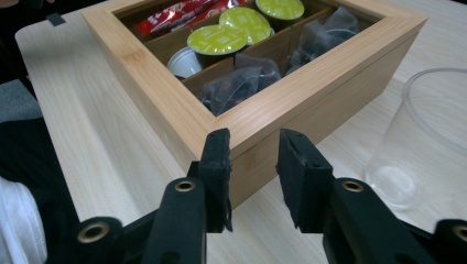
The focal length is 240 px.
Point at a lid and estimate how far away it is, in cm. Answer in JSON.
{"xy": [216, 40], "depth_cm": 20.5}
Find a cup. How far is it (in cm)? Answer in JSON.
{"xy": [415, 167], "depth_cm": 14.6}
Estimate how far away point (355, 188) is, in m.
0.069
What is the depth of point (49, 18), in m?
0.418
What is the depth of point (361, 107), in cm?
25.4
